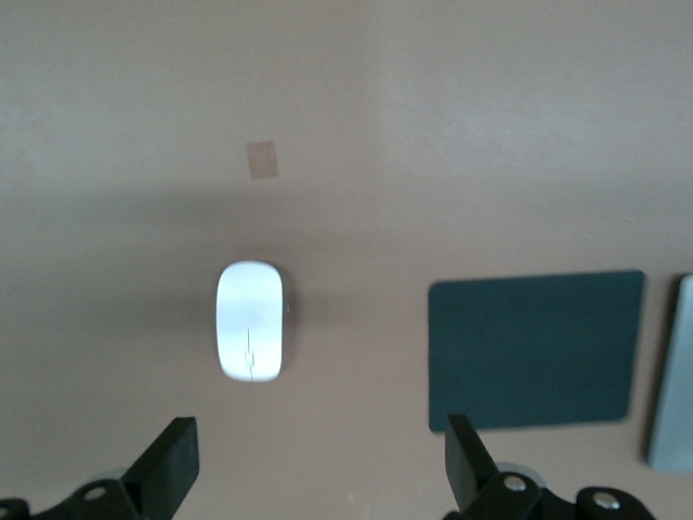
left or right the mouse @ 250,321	Left.
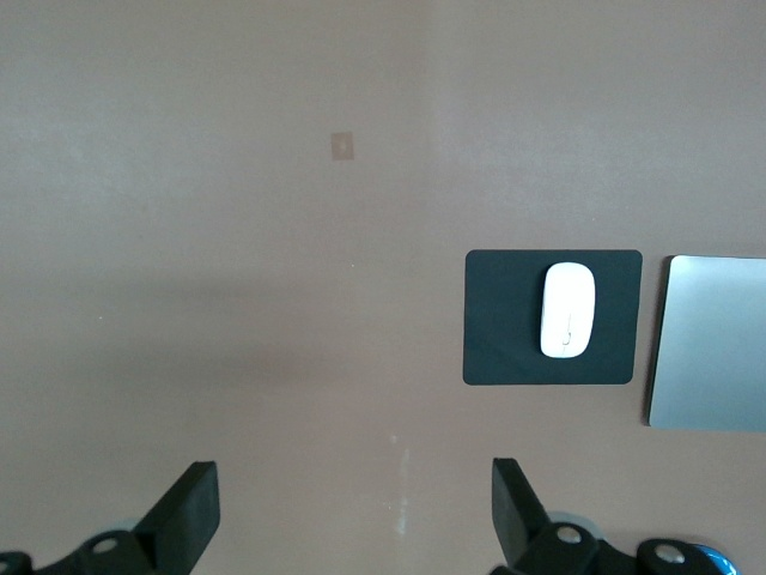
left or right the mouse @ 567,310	Right.
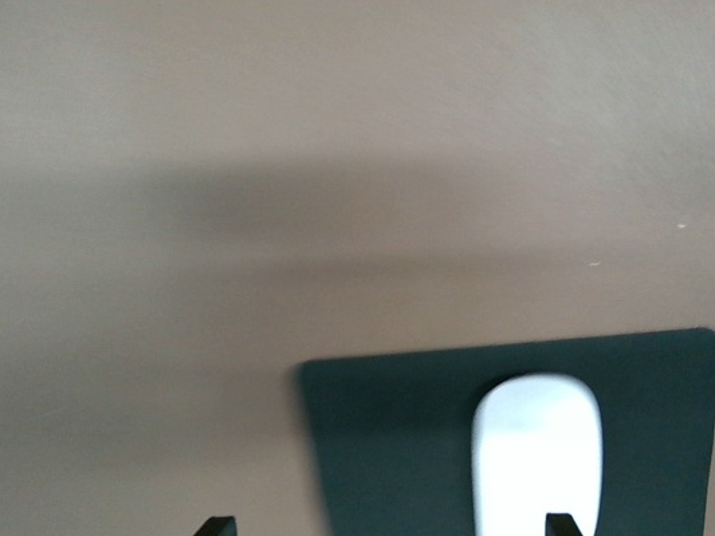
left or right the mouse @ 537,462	Right.
